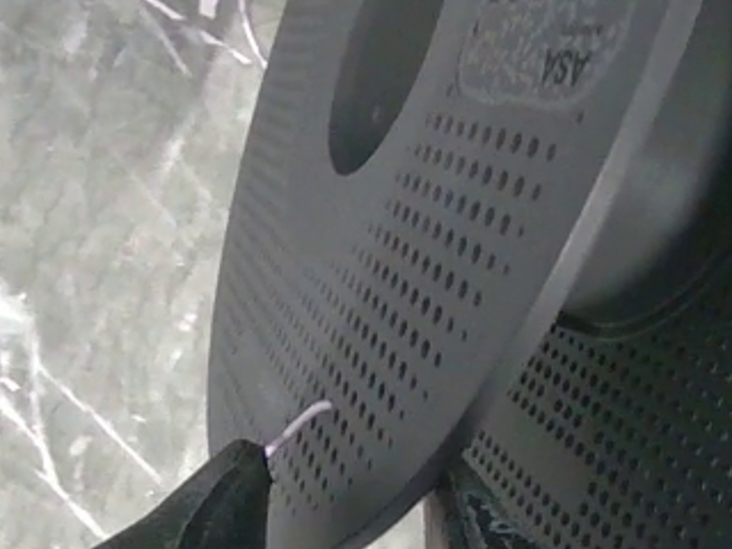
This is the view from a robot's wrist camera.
At what distance from the camera does the surface at (x=83, y=28) appear (cm)? Tell me briefly.
Answer: About 31.8 cm from the camera.
Please report the distance between the lens and the surface at (x=30, y=140). Measure in cm. Tell me briefly.
Answer: It's roughly 32.4 cm from the lens.
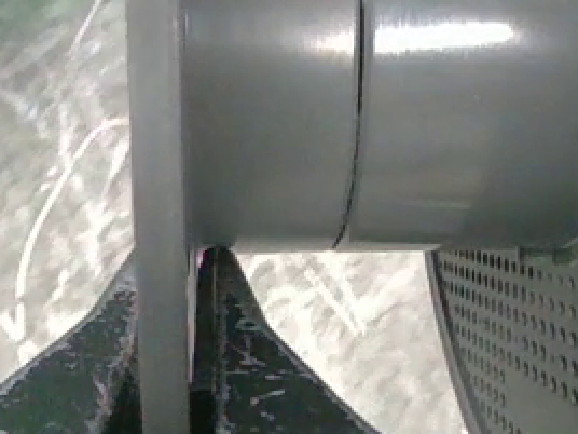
At what distance from the camera does the surface at (x=266, y=68) appear (cm)? Tell me briefly.
Answer: About 12.1 cm from the camera.
Please report the distance between the lens and the surface at (x=52, y=365). Measure in cm. Tell me briefly.
Answer: It's roughly 9.4 cm from the lens.
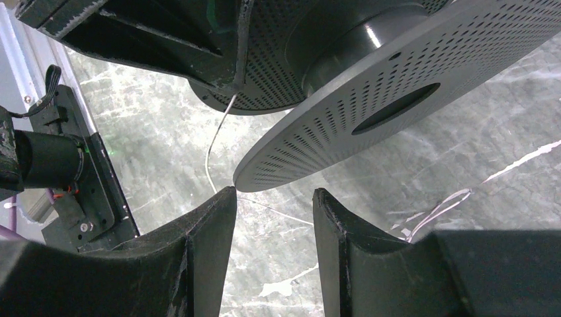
At what distance from the camera does the surface at (x=438, y=168) appear (cm)? Tell me briefly.
Answer: About 24.8 cm from the camera.
Please report the distance between the lens and the surface at (x=61, y=142). Measure in cm. Tell me briefly.
Answer: It's roughly 32.2 cm from the lens.
